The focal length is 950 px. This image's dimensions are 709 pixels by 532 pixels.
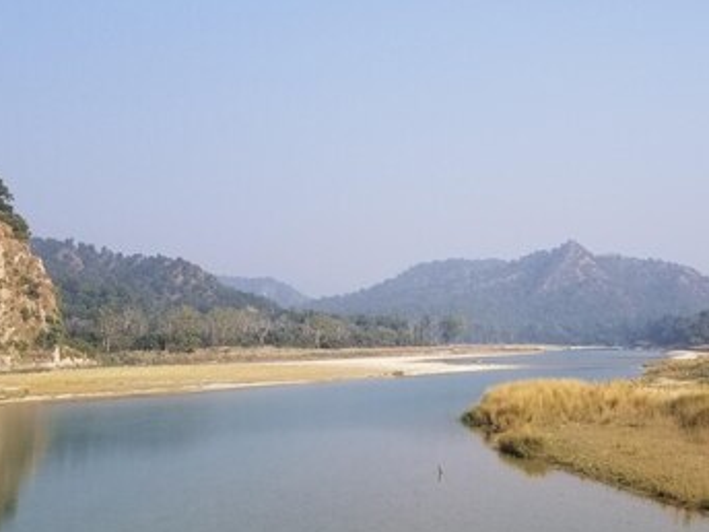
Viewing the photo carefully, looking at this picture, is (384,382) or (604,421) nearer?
(604,421)

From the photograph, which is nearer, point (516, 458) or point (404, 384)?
point (516, 458)

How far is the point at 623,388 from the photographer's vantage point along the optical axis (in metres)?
40.2

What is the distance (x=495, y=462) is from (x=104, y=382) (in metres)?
46.8

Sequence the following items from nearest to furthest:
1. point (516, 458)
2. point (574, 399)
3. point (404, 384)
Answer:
point (516, 458) → point (574, 399) → point (404, 384)

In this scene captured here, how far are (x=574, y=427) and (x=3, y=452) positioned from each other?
65.5ft

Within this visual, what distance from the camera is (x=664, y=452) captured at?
26.7m

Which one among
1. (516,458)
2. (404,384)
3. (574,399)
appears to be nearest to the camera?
(516,458)

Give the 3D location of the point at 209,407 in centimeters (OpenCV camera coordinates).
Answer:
(-787, 780, 5422)

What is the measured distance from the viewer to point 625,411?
35996 millimetres

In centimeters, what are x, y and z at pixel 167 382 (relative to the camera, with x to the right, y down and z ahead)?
(-1377, 873, 7398)

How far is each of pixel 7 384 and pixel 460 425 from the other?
3684 cm

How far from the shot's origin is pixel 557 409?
3821cm

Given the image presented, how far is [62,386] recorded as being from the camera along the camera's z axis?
66.3m

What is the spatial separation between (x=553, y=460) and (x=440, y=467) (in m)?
3.41

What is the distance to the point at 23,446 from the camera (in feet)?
119

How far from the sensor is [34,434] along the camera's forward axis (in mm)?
40663

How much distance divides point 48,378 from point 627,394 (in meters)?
48.4

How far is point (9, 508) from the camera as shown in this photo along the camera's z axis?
23.9 m

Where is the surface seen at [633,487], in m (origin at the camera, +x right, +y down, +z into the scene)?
(6.88, 5.46, 22.96)

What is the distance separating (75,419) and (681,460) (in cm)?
3121

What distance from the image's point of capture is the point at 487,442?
34749mm
